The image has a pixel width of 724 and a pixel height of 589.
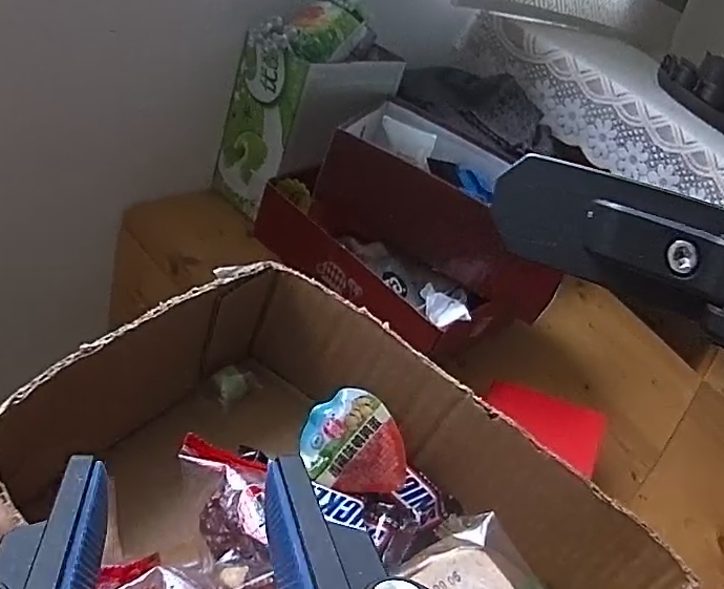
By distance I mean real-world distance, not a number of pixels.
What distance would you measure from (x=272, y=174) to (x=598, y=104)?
59.5 cm

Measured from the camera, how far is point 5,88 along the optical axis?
562mm

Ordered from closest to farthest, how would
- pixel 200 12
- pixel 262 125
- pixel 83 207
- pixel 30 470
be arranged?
1. pixel 30 470
2. pixel 200 12
3. pixel 83 207
4. pixel 262 125

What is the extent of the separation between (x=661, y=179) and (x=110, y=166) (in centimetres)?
85.3

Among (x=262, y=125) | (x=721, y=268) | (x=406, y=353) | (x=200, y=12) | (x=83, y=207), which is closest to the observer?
(x=721, y=268)

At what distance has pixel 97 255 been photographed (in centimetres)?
81.8

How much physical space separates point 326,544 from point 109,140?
721mm

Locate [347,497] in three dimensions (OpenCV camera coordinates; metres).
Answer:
(-0.003, 0.081, 0.253)

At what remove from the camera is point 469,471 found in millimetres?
286

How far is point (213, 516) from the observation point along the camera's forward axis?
0.199 meters

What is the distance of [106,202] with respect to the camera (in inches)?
30.36

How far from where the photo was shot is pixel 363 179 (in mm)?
746

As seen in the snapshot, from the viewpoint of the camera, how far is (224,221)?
2.825ft

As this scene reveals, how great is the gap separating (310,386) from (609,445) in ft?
2.017

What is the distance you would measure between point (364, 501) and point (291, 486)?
160 millimetres

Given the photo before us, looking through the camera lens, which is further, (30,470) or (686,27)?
(686,27)

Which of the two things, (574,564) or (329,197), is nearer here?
(574,564)

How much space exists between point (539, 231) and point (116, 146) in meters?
0.720

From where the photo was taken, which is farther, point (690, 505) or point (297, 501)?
point (690, 505)

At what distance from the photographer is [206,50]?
2.423ft

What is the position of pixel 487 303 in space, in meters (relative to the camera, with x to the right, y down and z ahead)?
(0.152, 0.011, 0.768)

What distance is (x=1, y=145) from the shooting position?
60.1 centimetres

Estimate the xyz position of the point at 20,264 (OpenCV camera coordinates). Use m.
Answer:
(-0.422, -0.040, 0.722)
